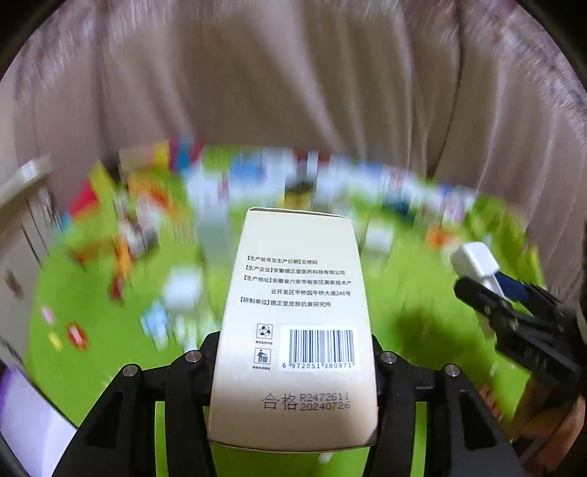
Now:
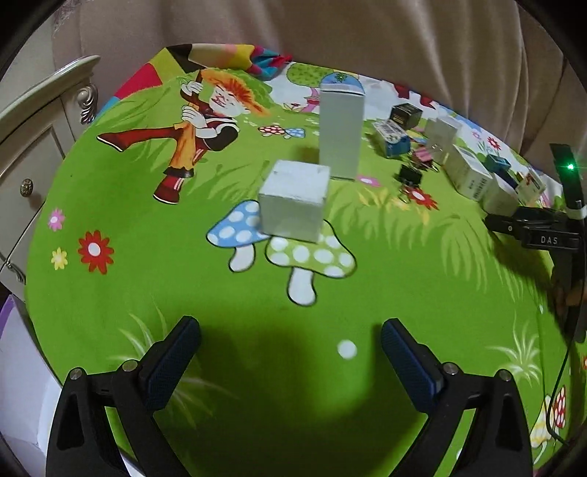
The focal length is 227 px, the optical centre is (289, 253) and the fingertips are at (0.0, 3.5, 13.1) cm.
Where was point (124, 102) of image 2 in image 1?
[75, 220]
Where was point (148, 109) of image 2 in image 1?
[93, 224]
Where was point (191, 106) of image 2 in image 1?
[123, 220]
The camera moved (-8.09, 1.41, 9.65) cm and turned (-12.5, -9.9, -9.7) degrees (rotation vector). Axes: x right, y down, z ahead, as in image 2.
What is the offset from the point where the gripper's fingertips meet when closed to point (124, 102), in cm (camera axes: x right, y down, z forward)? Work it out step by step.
Match in image 1: (75, 220)
Lens distortion: too large to triangulate
Depth ≈ 14.8 cm
Right of the camera ≈ -17.2 cm
Down from the camera ≈ -15.8 cm
From the fingertips = (right, down, depth) - fingertips = (-17.2, -15.8, 14.8) - (0.0, 3.5, 13.1) = (-17.2, -19.3, 1.7) cm
Between the fingers? no
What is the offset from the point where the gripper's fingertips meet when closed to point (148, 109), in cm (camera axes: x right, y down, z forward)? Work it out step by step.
Match in image 1: (93, 224)
Lens distortion: too large to triangulate
Depth ≈ 16.9 cm
Right of the camera ≈ -15.0 cm
Down from the camera ≈ -15.3 cm
From the fingertips = (right, down, depth) - fingertips = (-15.0, -15.3, 16.9) - (0.0, 3.5, 13.1) = (-15.0, -18.8, 3.8) cm
Between the fingers? no
